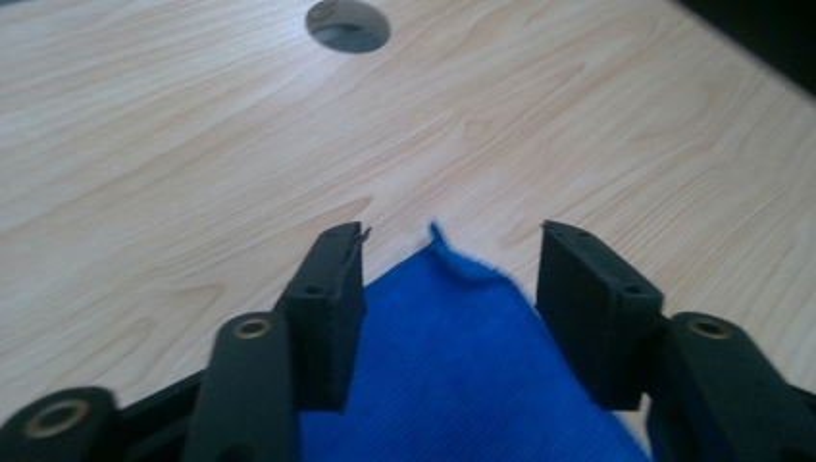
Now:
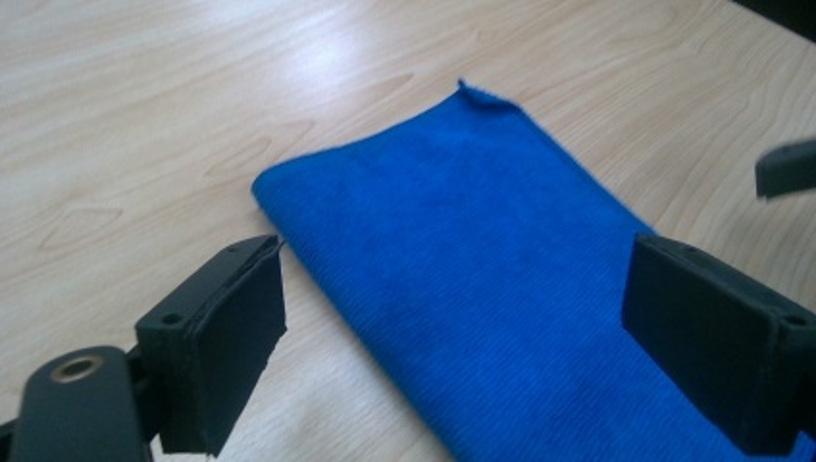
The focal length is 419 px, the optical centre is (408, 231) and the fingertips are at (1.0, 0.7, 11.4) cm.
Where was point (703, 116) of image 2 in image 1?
[741, 260]
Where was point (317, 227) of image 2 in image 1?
out of view
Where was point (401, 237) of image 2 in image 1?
out of view
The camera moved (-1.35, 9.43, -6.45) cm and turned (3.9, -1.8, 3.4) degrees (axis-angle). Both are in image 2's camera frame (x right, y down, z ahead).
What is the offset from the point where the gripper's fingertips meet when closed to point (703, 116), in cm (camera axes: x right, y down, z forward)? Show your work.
Same point in image 1: (741, 260)
Lens distortion: small
Without the rotation = (741, 260) rotated by (-3.9, 1.8, -3.4) degrees = (767, 269)
Shift in y = 269 - 116 = 153 px
Pixels from centre = 269 - 231 = 38 px
Depth = (focal length × move down - pixels from centre × move ahead) / shift = (419 × 9.43 - 38 × (-6.45)) / 153 = (3951.17 - (-245.1)) / 153 = 4196.27 / 153 = 27.4 cm
Right of the camera ≈ 19.5 cm
Down from the camera ≈ -7.6 cm
From the fingertips = (right, down, depth) - fingertips = (19.5, -7.6, 27.4) - (1.0, 0.7, 11.4) = (18.5, -8.3, 16.0) cm
Is that point where the fingertips would close? no
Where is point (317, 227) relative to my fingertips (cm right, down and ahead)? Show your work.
Same point in image 1: out of view, so can't triangulate
Depth ≈ 17.5 cm
Right of the camera = (x - centre x) × depth / focal length = (317 - 408) × 17.5 / 419 = -3.8 cm
Down from the camera = (y - centre y) × depth / focal length = (227 - 231) × 17.5 / 419 = -0.2 cm
From the fingertips = (right, down, depth) - fingertips = (-3.8, -0.2, 17.5) - (1.0, 0.7, 11.4) = (-4.8, -0.9, 6.1) cm
Is that point where the fingertips would close? no
